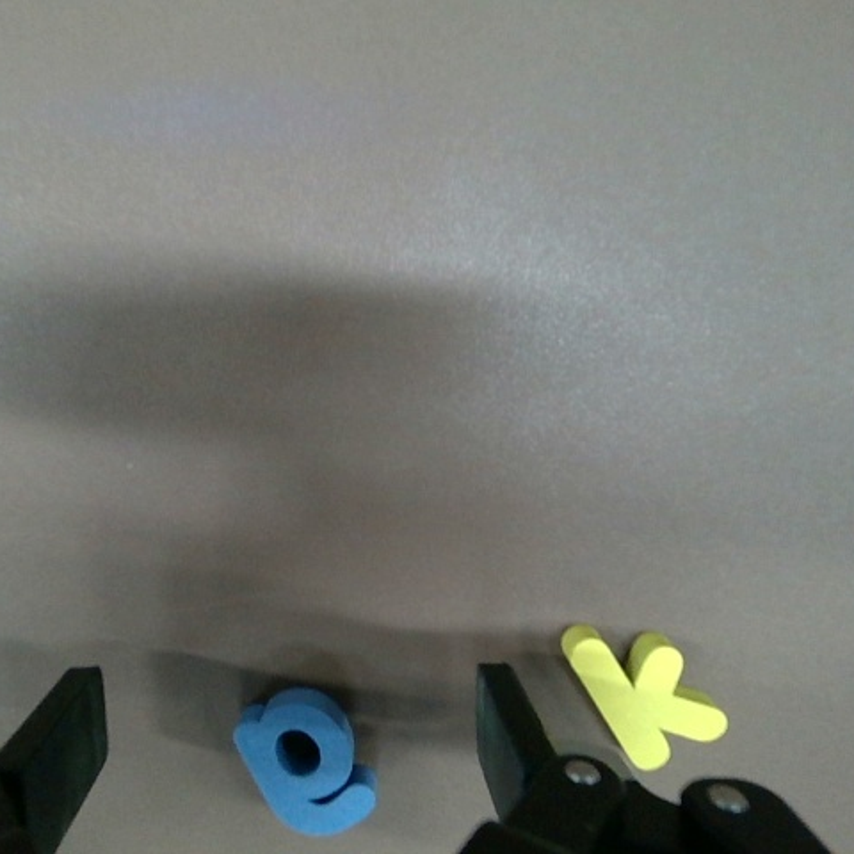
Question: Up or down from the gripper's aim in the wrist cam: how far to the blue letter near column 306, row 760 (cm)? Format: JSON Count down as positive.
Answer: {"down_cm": 1.5}

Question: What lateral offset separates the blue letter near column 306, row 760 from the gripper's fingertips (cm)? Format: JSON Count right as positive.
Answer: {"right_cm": 0.4}

